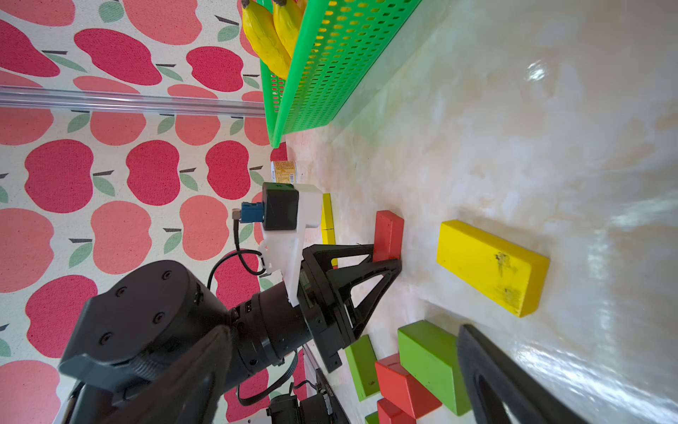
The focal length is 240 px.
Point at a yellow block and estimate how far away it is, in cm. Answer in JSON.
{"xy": [505, 270], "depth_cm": 13.0}
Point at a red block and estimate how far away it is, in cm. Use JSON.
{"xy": [389, 224], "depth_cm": 23.3}
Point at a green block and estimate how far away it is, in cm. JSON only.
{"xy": [427, 345], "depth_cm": 18.0}
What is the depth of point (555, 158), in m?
0.117
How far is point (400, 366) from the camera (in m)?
0.224
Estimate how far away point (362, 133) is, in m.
0.294
